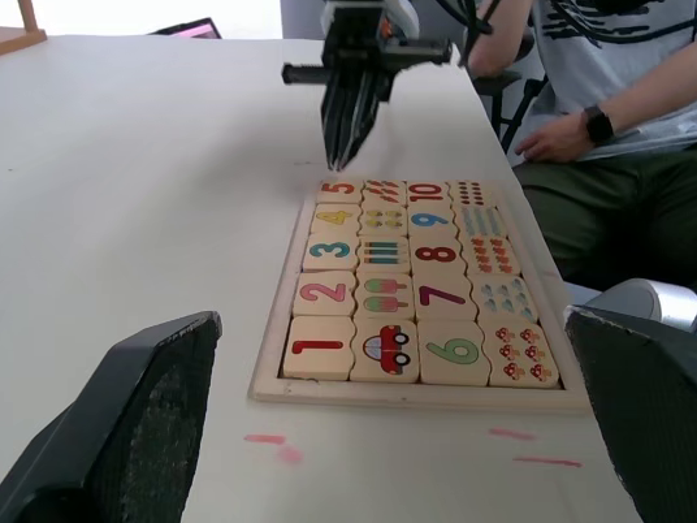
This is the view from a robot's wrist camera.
Please tell me the depth of the point at (193, 177) as seen from the camera. Reply in plain English. Answer: The point at (193, 177) appears at a camera distance of 36.3 centimetres.
The seated person at (631, 78) farther than the point at (541, 264) by? Reply in plain English. Answer: Seen from the camera, the seated person at (631, 78) lies further off than the point at (541, 264) by about 68.0 centimetres.
depth from camera for the point at (388, 371)
Reply in plain English. Answer: From where the picture was taken, the point at (388, 371) is about 20.8 centimetres away.
Which is closer to where the photo was taken from, the point at (330, 450) or the point at (683, 376)? Reply in plain English. Answer: Comparing the point at (330, 450) with the point at (683, 376), the nearer to the camera is the point at (683, 376).
What is the depth value of the point at (401, 394)? Reply in plain English. Answer: The point at (401, 394) sits 19.9 centimetres from the camera.
Tell me the distance between the camera and the point at (14, 329). Reply in plain English. Answer: The camera is separated from the point at (14, 329) by 22.8 centimetres.
What is the direct line distance between the point at (541, 264) and the seated person at (631, 78)? Reply in plain English. Answer: The point at (541, 264) and the seated person at (631, 78) are 87.1 centimetres apart.
